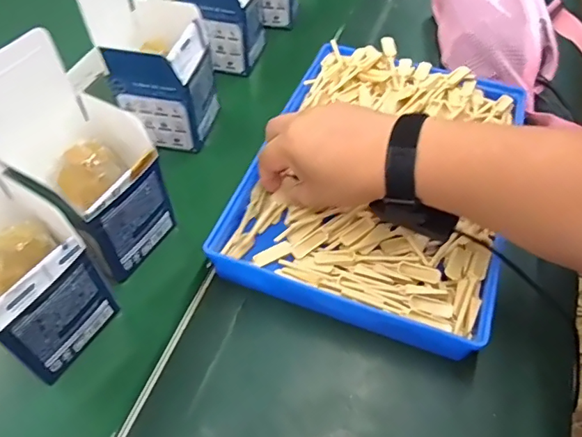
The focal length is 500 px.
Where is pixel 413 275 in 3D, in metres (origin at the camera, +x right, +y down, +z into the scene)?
(0.104, 0.049, 0.425)

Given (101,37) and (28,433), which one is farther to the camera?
(101,37)

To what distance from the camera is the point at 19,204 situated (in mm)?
386

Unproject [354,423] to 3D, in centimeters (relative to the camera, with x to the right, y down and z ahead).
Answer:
(4.7, 15.3, 37.2)

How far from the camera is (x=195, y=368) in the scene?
1.277ft

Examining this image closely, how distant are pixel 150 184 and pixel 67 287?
10.7 cm

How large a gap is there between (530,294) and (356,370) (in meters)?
0.154

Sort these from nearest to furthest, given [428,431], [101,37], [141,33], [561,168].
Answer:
[561,168] → [428,431] → [101,37] → [141,33]

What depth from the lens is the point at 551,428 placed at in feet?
1.215

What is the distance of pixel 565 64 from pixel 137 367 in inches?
25.40

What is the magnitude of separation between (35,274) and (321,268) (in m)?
0.222

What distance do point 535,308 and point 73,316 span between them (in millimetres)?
362

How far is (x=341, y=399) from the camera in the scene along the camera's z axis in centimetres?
38.3

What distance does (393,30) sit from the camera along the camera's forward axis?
67.5cm

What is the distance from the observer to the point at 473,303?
1.317ft

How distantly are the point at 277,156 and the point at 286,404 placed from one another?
0.195m

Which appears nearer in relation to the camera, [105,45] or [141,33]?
[105,45]

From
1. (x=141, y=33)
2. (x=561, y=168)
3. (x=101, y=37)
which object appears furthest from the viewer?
(x=141, y=33)

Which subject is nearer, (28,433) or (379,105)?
(28,433)

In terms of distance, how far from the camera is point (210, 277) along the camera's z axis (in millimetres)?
442

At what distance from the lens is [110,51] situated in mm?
456

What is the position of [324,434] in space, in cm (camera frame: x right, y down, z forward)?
(2.5, 15.8, 36.6)

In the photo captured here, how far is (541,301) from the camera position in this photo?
0.407 m
